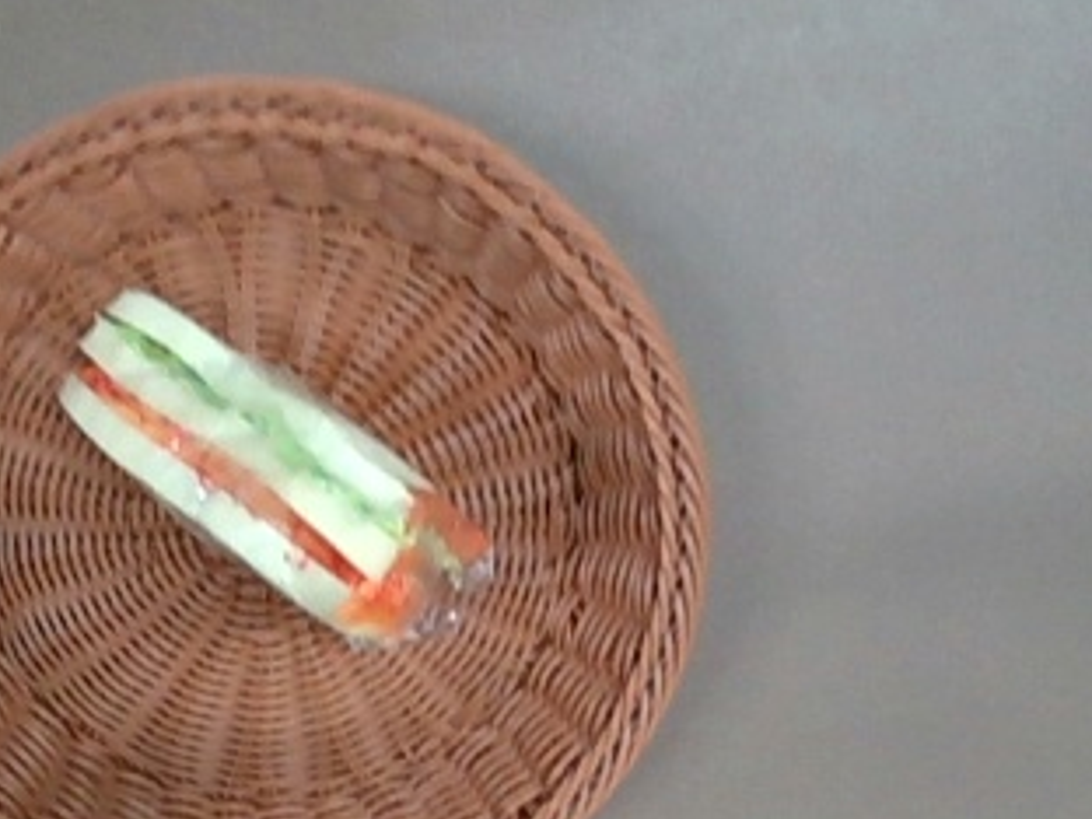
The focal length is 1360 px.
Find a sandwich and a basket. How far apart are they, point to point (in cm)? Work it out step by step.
Sandwich: pixel (264, 470), depth ≈ 40.4 cm
Basket: pixel (19, 754), depth ≈ 49.3 cm
Gap across the image ≈ 13.4 cm
Depth gap = 49.3 - 40.4 = 8.9 cm
Straight-line distance = √(gap across the image² + depth gap²) = √(13.4² + 8.9²) = 16.1 cm
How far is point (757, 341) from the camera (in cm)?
48.7
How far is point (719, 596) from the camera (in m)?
0.510
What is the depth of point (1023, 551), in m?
0.505
